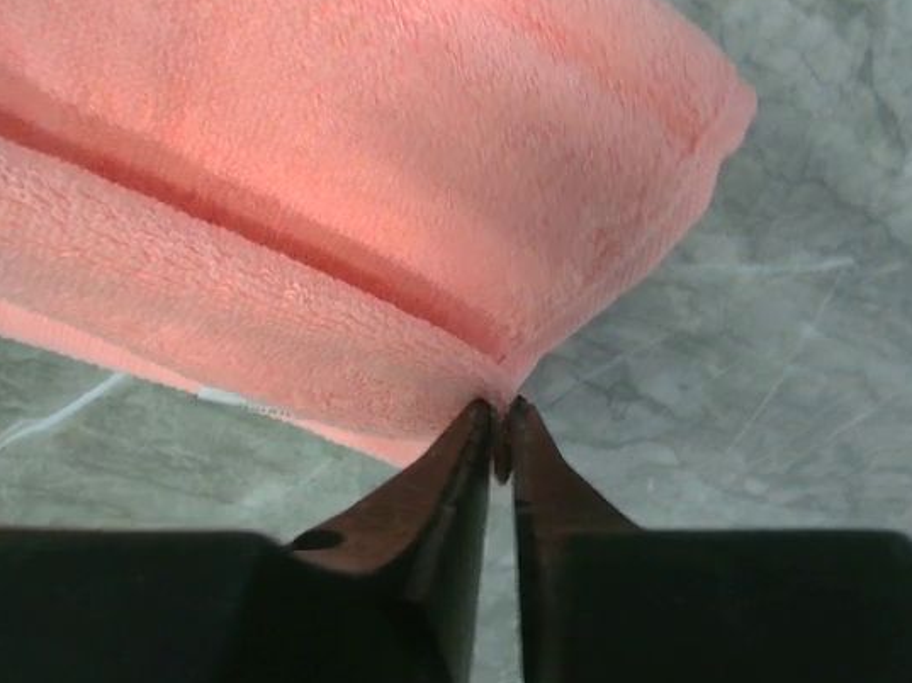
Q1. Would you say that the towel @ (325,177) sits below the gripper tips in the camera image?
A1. No.

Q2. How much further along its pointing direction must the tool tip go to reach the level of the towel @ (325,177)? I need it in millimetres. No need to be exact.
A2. About 22 millimetres.

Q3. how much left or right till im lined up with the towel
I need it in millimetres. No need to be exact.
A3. 33 millimetres to the left.

